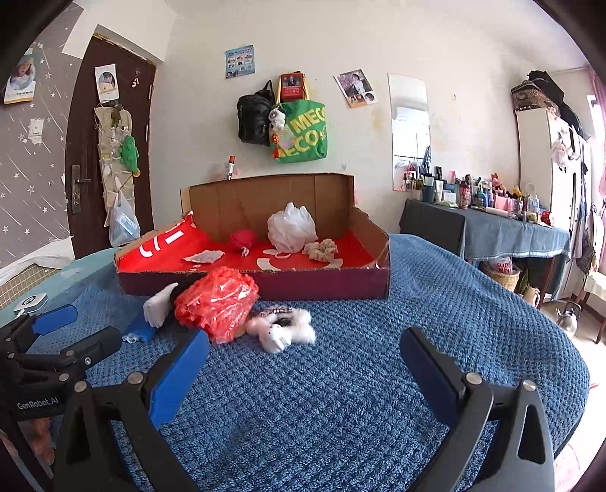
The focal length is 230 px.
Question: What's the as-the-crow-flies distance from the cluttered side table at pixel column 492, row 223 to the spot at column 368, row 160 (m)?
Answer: 0.858 m

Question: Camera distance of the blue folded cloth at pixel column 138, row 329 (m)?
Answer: 0.176 m

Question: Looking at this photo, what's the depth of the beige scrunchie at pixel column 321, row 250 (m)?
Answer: 0.376 m

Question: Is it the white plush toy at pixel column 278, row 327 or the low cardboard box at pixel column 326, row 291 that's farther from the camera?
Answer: the low cardboard box

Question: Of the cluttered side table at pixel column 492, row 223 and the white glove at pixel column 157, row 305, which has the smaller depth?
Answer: the white glove

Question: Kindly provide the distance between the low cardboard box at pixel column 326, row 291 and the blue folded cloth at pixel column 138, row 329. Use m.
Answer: 0.199 m

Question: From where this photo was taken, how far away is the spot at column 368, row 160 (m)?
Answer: 1.344 m

